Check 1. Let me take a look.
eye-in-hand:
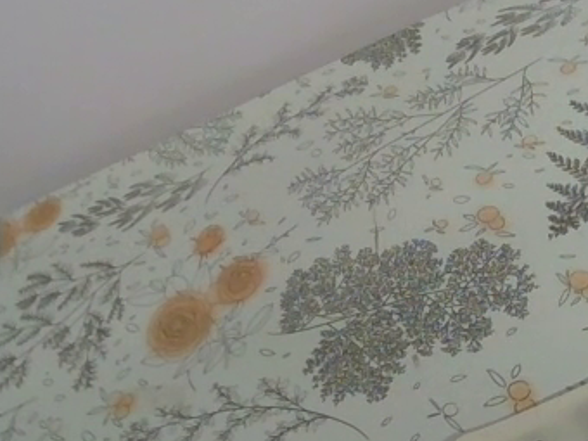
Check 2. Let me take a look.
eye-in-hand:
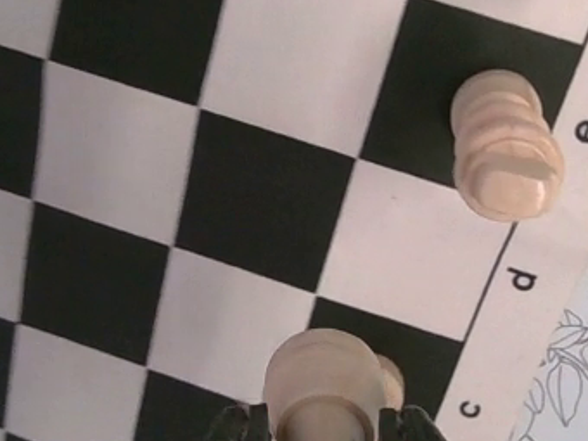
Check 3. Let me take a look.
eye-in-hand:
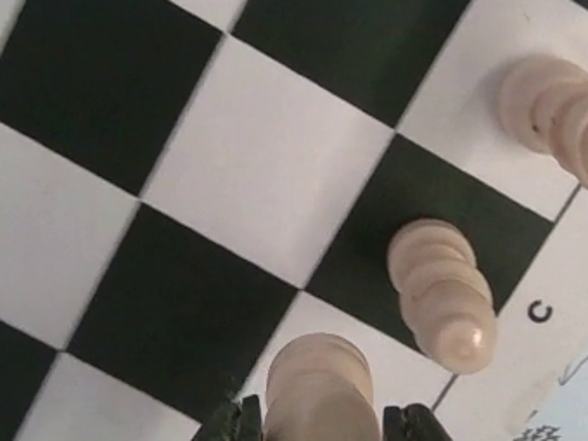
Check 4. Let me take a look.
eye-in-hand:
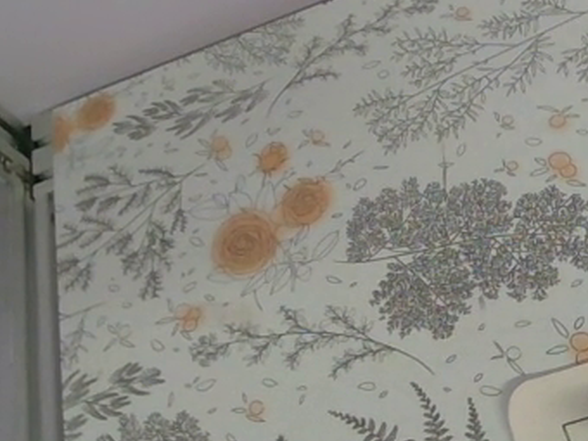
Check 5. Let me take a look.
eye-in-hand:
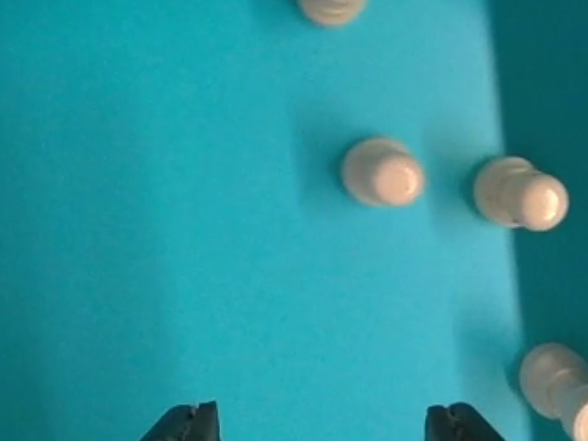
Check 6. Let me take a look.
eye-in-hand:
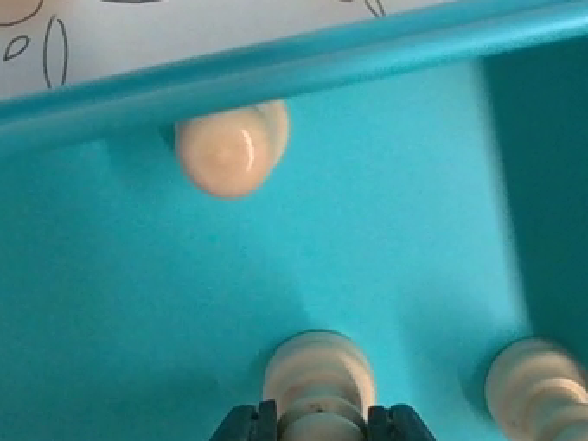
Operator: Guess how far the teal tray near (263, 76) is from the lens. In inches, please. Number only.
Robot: 2.0
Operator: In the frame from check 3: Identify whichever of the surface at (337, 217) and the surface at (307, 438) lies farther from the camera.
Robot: surface at (337, 217)
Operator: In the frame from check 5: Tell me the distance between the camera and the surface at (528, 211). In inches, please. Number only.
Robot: 5.9
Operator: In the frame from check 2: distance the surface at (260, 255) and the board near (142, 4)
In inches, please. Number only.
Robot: 2.5
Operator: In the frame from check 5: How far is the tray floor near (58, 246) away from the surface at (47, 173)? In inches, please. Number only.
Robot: 0.7
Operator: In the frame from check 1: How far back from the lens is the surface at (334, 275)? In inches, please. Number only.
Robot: 15.8
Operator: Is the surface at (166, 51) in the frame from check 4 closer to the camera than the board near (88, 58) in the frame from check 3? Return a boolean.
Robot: False
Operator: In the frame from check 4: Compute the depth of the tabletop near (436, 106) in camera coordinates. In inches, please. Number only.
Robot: 16.8
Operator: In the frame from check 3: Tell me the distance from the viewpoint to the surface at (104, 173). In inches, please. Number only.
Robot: 5.8
